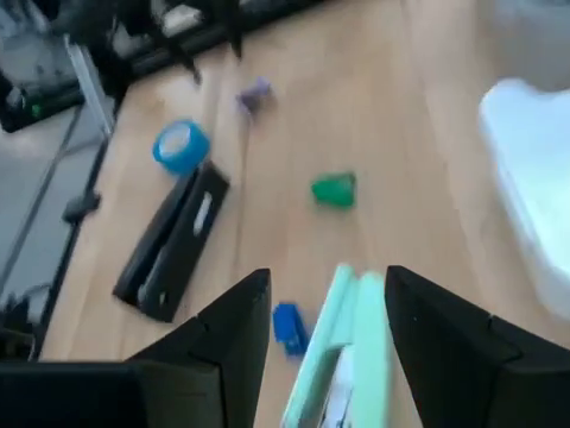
From the lens, the green stapler at (346, 328) is about 25 centimetres away.
Straight-line distance, the green stapler at (346, 328) to pixel (106, 250): 31 centimetres.
From where the picture was taken, pixel (106, 250) is about 44 centimetres away.
The z-distance from the camera to pixel (441, 293) is 9 centimetres.
Measured from the camera, pixel (7, 205) is 234 centimetres away.
